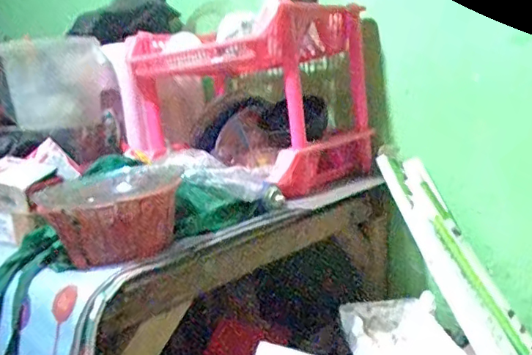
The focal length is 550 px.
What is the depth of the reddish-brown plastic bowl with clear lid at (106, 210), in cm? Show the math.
Opposite edges: (36, 210), (181, 180)
True span ≈ 22.2 cm
Span in pixels = √((181 - 36)² + (210 - 180)²) = 148 px
Distance = focal length × true span / span in pixels = 550 × 22.2 / 148 = 82.5 cm
